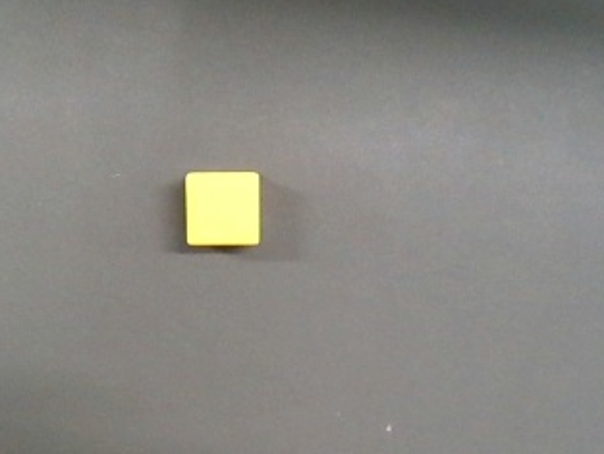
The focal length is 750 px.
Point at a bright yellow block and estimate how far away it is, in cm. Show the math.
Pixel: (222, 198)
Edges: (222, 172), (222, 246)
Size in pixels = 246 - 172 = 74 px
Real size ~ 5.1 cm
Distance from the camera = focal length * real size / size in pixels = 750 * 5.1 / 74 = 51.7 cm
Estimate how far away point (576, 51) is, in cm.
54.6
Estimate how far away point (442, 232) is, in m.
0.567
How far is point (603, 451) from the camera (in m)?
0.591
